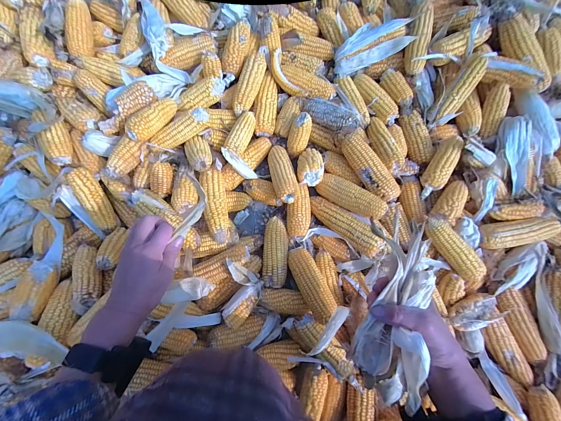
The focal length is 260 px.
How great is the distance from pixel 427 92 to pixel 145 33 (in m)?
0.63

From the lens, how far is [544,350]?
1.675 feet

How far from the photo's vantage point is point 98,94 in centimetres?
56.4

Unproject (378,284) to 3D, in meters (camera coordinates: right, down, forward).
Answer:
(0.132, 0.099, 0.353)

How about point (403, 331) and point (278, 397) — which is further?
point (403, 331)

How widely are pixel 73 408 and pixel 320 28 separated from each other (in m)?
0.83

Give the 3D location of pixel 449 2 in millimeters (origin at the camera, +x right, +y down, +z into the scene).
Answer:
(412, -504, 639)

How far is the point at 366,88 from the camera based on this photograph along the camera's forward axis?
623mm

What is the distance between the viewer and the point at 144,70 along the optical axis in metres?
0.63

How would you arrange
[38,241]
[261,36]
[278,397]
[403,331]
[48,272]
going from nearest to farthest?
1. [278,397]
2. [403,331]
3. [48,272]
4. [38,241]
5. [261,36]

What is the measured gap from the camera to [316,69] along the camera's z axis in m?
0.63

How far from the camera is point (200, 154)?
1.588 ft

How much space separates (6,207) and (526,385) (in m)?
1.08

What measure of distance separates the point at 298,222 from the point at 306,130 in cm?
20.2

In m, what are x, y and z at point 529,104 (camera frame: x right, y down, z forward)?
(0.570, -0.243, 0.601)

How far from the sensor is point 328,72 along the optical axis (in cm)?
66.7

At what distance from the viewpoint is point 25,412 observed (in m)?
0.24

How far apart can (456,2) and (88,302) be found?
40.03 inches

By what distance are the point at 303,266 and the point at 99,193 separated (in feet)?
1.38

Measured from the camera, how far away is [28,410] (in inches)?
9.43

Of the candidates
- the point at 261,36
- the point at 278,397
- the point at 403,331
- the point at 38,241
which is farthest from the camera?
the point at 261,36

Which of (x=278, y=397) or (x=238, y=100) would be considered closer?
(x=278, y=397)

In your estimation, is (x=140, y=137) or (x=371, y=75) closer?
(x=140, y=137)
